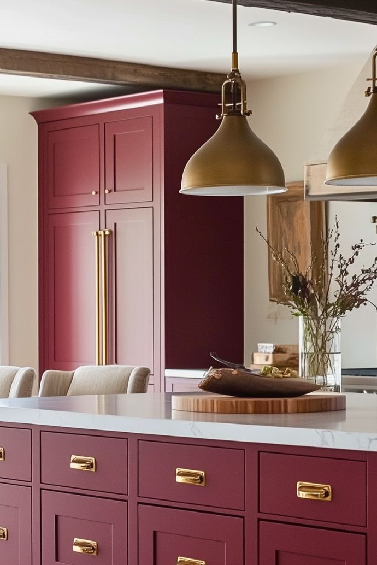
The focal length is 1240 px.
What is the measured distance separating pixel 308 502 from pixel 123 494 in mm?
600

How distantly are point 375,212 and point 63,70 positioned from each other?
1.83 m

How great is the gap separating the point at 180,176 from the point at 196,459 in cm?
419

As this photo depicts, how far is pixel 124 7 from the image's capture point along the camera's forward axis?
5.44 m

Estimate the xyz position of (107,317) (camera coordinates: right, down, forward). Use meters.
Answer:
(-0.47, 0.20, 7.18)

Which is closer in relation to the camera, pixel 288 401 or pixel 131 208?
pixel 288 401

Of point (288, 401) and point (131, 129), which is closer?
point (288, 401)

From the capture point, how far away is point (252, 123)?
7278 mm

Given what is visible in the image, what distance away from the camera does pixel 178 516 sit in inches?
117

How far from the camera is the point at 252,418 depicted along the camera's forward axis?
298cm

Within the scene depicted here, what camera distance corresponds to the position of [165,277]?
685cm

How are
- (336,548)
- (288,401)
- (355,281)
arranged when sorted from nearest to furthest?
(336,548) < (288,401) < (355,281)

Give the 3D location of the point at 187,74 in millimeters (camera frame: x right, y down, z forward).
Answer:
(-6, -1174, 7025)

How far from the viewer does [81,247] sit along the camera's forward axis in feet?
24.3

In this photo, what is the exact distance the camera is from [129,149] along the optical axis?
278 inches

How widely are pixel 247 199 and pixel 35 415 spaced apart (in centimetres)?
405

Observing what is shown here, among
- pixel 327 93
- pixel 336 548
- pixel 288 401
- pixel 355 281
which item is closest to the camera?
pixel 336 548

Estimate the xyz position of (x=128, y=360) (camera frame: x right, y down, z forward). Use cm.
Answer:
(-34, 45, 706)

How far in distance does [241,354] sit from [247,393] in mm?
3983

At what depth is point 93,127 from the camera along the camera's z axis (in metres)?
7.28

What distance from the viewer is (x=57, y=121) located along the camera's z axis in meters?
7.53

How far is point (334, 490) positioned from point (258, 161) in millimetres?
1343

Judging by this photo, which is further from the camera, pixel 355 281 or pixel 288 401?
pixel 355 281
